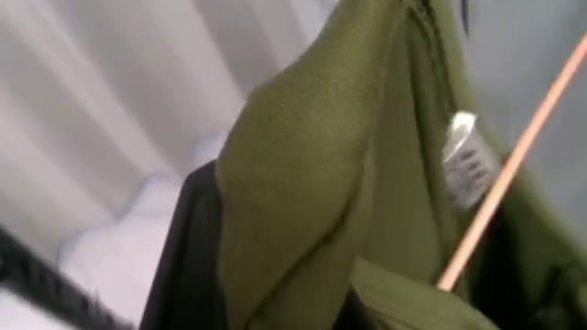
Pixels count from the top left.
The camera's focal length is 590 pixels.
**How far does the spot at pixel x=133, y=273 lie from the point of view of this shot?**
131.9 centimetres

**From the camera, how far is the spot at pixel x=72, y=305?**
52.1 centimetres

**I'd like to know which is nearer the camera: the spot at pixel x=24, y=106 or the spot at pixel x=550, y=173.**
the spot at pixel x=550, y=173

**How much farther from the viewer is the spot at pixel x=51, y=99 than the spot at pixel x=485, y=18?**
55.0 centimetres

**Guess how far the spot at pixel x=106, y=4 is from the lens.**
104.2 centimetres

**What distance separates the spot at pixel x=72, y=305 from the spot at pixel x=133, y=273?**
82.4 centimetres

